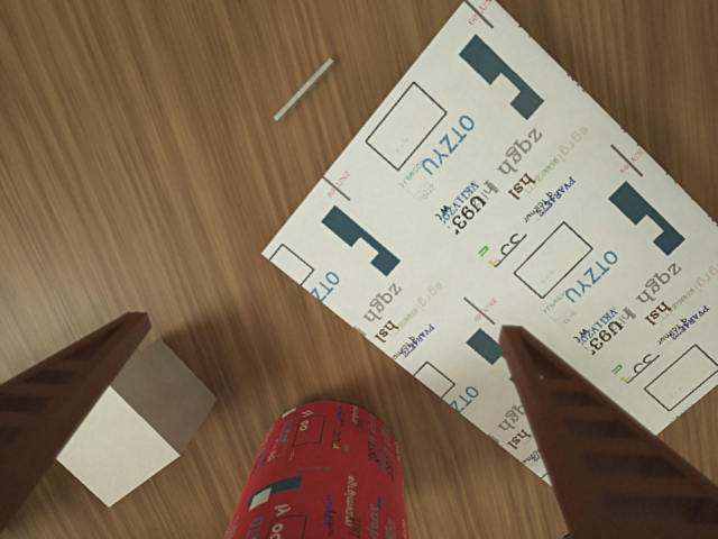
Q1. Range to the cube near (138, 423)?
[A] 27.8cm [B] 9.8cm [C] 46.6cm [D] 16.5cm
A1. [D]

Q2. Find the distance between the book near (511, 237) and the camera.
[A] 34.4cm [B] 141.2cm [C] 17.0cm [D] 69.7cm
A2. [C]

Q3. Is the point at (453, 109) located more distant from the camera compared to the point at (119, 314)?
[A] No [B] Yes
A3. [A]

Q4. Tell me the distance from the viewpoint to the point at (159, 444).
[A] 16.7cm [B] 25.4cm
A4. [A]

